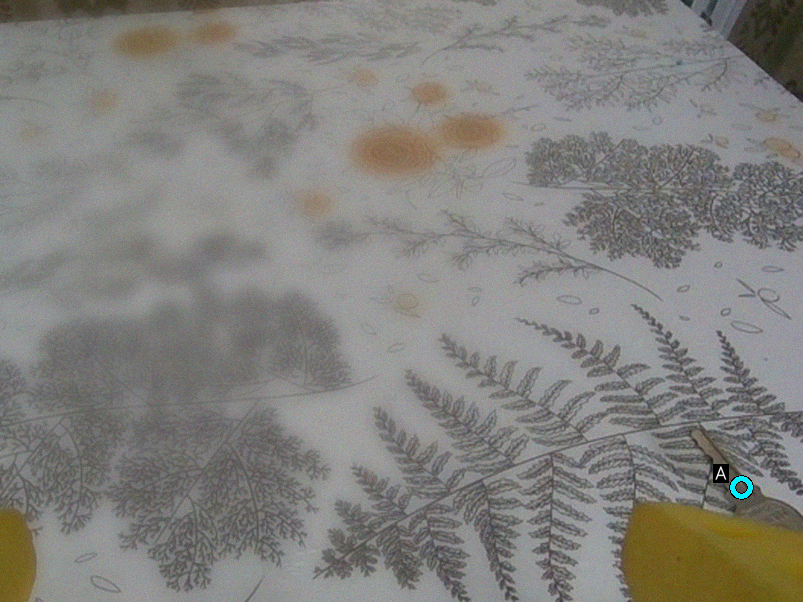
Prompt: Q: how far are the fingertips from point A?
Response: Around 0.14 m, I'd say.

